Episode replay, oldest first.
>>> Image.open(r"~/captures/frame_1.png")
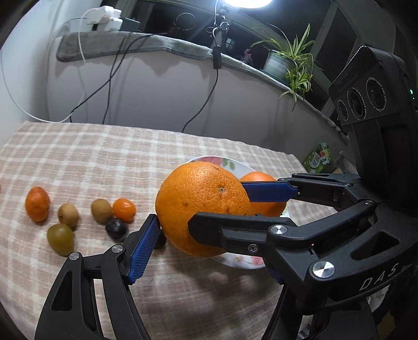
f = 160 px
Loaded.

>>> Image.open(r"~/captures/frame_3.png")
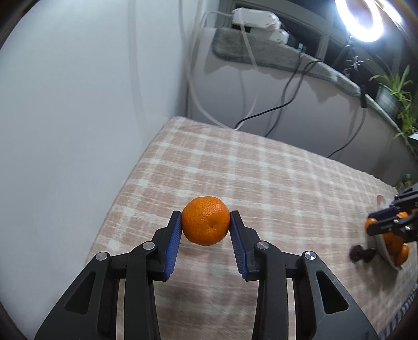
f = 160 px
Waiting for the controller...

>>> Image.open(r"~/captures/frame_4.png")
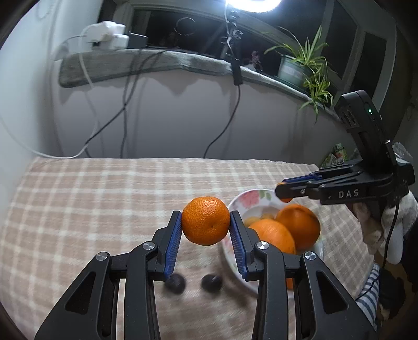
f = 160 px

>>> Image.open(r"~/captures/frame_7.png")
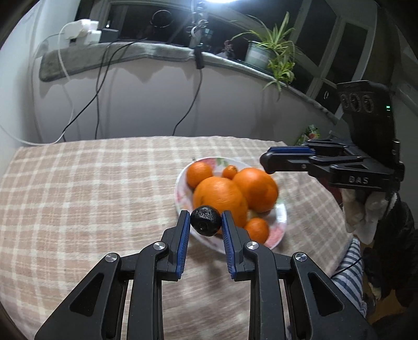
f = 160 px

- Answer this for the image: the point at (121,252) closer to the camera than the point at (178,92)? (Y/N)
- Y
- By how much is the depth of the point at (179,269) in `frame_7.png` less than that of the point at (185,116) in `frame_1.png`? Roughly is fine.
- 0.40m
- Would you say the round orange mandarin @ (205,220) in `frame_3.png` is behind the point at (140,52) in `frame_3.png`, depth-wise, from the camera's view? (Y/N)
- N
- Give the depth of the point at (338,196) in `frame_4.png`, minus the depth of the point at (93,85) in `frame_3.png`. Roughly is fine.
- 0.02m
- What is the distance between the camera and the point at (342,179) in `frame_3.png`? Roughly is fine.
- 0.24m
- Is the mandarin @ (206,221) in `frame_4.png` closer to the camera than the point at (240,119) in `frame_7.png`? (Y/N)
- Y
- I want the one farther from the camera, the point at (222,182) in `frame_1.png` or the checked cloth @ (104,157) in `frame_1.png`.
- the checked cloth @ (104,157) in `frame_1.png`
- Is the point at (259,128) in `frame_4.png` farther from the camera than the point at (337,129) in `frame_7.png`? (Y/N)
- N
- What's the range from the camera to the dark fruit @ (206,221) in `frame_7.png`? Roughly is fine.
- 0.12m
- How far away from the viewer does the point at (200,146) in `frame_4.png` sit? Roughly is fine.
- 0.50m
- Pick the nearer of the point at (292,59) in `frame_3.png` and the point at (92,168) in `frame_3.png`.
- the point at (92,168) in `frame_3.png`
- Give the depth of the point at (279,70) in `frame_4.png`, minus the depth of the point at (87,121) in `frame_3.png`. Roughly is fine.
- 0.39m
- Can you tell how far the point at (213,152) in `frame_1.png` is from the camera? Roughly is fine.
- 0.33m
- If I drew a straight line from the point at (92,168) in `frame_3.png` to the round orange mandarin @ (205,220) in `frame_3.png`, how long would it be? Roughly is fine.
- 0.10m
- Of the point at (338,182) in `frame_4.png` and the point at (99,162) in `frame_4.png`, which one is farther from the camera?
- the point at (99,162) in `frame_4.png`
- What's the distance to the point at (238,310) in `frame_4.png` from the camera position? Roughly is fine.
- 0.14m
